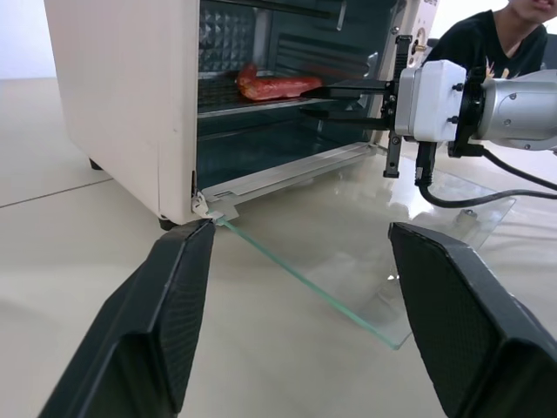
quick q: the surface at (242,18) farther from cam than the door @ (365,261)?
Yep.

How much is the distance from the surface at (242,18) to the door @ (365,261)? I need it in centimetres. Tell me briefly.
The segment joining the surface at (242,18) and the door @ (365,261) has a length of 35.0cm.

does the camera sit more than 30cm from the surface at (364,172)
Yep.

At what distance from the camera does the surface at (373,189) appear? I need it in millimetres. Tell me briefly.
The surface at (373,189) is at a depth of 363mm.

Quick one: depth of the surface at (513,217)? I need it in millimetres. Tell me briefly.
The surface at (513,217) is at a depth of 336mm.

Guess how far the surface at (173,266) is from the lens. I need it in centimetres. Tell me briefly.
The surface at (173,266) is at a depth of 6.9cm.

